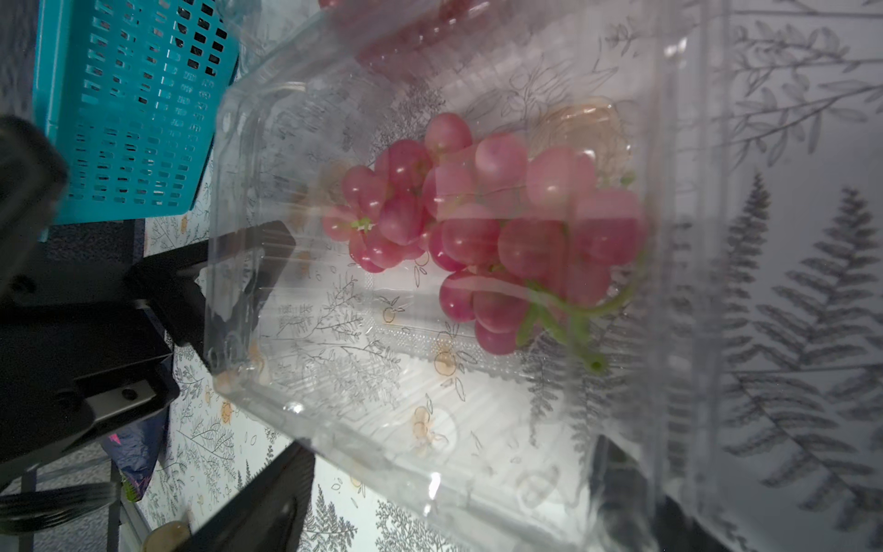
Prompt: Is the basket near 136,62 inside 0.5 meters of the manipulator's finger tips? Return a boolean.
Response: True

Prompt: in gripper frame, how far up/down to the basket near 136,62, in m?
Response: 0.121 meters up

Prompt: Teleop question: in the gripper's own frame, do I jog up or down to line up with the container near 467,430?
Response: Down

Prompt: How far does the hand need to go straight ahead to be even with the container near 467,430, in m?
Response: 0.035 meters

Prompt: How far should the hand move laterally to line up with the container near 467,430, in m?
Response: 0.009 meters right

